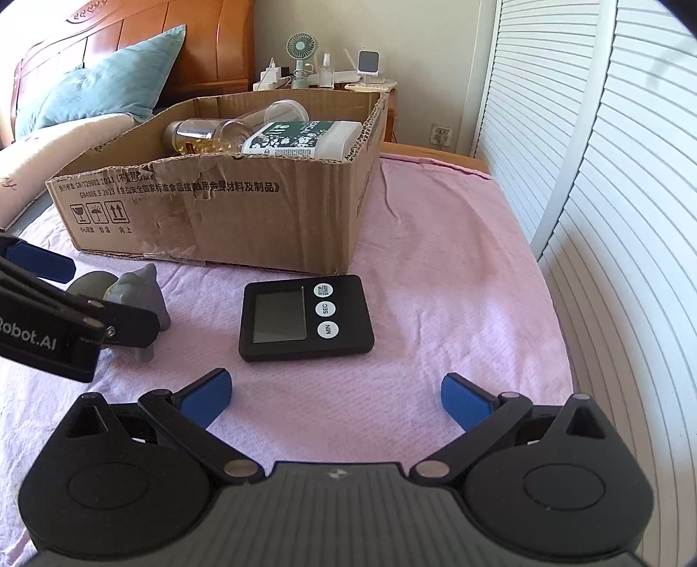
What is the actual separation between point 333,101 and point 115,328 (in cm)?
33.3

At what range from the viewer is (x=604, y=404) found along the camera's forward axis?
28.3 cm

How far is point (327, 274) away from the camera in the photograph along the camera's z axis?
0.634ft

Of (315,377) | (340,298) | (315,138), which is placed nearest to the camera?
(315,377)

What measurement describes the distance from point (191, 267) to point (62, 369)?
0.139m

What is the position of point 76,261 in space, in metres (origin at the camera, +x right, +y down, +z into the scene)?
(-0.223, -0.031, 0.209)

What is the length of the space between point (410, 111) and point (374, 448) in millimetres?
1270

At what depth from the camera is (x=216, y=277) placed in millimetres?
201

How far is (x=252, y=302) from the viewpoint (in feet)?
0.581

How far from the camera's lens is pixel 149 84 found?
2.461 ft

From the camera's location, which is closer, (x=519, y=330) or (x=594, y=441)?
(x=594, y=441)

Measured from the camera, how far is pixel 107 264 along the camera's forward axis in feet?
0.685

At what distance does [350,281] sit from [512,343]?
3.97 inches

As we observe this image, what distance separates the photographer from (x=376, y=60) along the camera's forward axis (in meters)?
0.799

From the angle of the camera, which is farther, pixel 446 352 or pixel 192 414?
pixel 446 352

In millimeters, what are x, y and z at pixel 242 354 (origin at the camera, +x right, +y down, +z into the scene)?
(-47, 28, 155)

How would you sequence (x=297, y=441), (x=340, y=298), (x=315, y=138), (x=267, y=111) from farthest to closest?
(x=267, y=111) > (x=315, y=138) > (x=340, y=298) > (x=297, y=441)

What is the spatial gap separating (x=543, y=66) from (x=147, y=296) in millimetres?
847

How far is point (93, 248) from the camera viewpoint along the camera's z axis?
0.215 metres

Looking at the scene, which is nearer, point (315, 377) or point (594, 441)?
point (594, 441)

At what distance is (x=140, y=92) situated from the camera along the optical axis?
736 millimetres

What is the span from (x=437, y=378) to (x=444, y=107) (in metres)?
1.242

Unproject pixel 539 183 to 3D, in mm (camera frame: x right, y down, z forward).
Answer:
(441, -251, 578)
